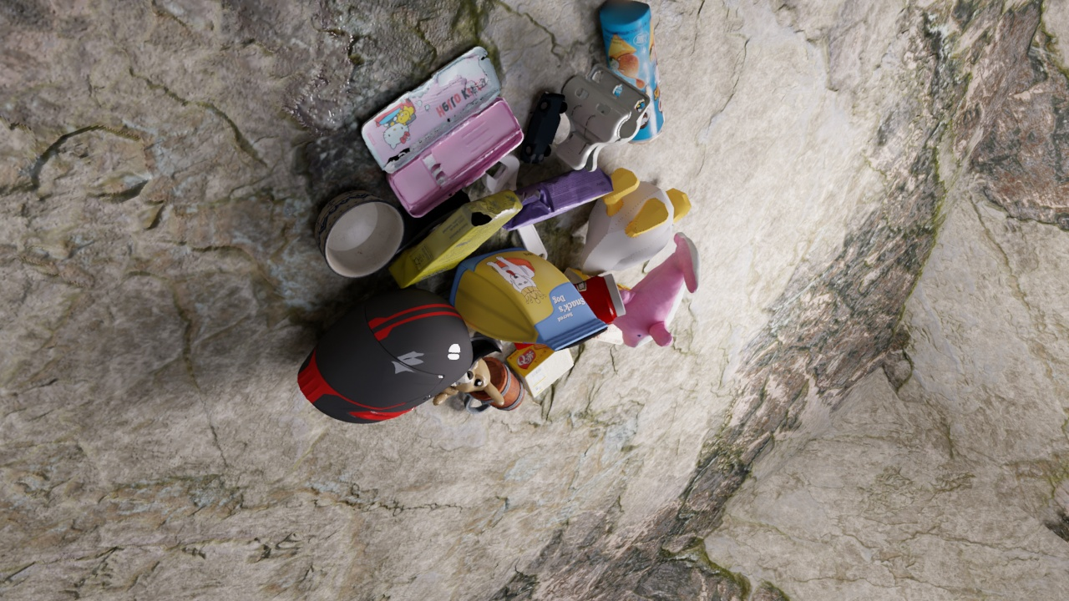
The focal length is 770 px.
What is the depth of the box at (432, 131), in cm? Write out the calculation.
Edge pixels: (377, 164), (499, 82)
Actual size ≈ 19.4 cm
Size in pixels = √((499 - 377)² + (164 - 82)²) = 147 px
Depth = focal length · actual size / size in pixels = 770 · 19.4 / 147 = 101.6 cm
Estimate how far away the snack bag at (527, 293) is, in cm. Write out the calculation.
Edge pixels: (449, 296), (606, 324)
Actual size ≈ 24.9 cm
Size in pixels = √((606 - 449)² + (324 - 296)²) = 159 px
Depth = focal length · actual size / size in pixels = 770 · 24.9 / 159 = 120.6 cm
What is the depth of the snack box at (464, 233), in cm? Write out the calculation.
Edge pixels: (397, 284), (514, 191)
Actual size ≈ 20.7 cm
Size in pixels = √((514 - 397)² + (284 - 191)²) = 149 px
Depth = focal length · actual size / size in pixels = 770 · 20.7 / 149 = 107.0 cm
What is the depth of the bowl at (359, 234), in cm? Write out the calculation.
Edge pixels: (315, 234), (404, 234)
Actual size ≈ 11.6 cm
Size in pixels = 404 - 315 = 89 px
Depth = focal length · actual size / size in pixels = 770 · 11.6 / 89 = 100.4 cm
